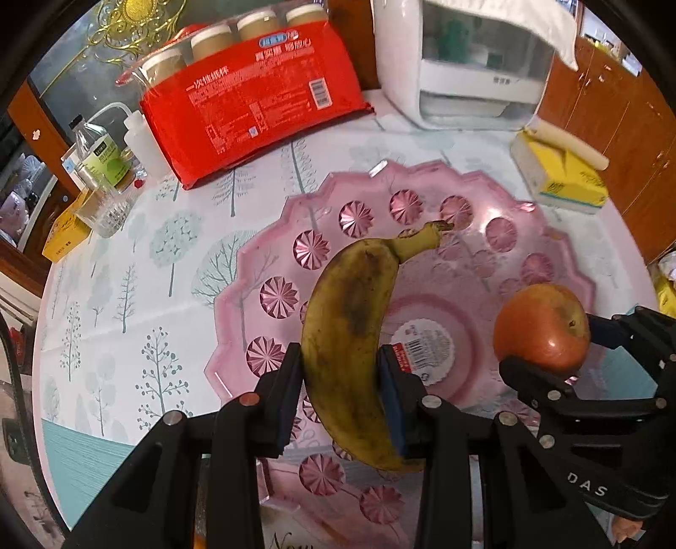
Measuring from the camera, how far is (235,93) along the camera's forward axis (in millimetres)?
228

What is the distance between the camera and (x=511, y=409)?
14.4 centimetres

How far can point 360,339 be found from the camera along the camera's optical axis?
10.4cm

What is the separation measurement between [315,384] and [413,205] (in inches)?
6.29

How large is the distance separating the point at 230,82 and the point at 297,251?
237 millimetres

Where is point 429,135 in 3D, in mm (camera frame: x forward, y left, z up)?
(301, -130, 210)

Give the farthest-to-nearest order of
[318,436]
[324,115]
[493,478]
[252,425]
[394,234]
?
[324,115] → [394,234] → [318,436] → [252,425] → [493,478]

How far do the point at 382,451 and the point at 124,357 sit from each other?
28.6 cm

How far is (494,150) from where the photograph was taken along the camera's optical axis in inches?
11.10

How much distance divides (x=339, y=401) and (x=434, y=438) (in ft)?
0.153

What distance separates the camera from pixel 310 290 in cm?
18.9

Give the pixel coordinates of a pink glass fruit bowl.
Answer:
(270,237)

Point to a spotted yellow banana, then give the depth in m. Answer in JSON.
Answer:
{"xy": [350, 338], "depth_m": 0.104}

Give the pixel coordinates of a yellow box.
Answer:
[562,178]

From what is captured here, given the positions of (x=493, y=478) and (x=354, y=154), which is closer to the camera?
(x=493, y=478)

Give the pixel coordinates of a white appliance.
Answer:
(464, 63)

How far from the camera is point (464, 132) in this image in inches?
11.86

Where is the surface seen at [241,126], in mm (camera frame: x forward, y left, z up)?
(259, 116, 195)

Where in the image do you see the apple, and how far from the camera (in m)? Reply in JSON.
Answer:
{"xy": [541, 325], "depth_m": 0.108}

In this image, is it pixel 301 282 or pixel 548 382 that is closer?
pixel 548 382

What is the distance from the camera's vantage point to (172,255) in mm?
262

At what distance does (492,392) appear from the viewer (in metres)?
0.164
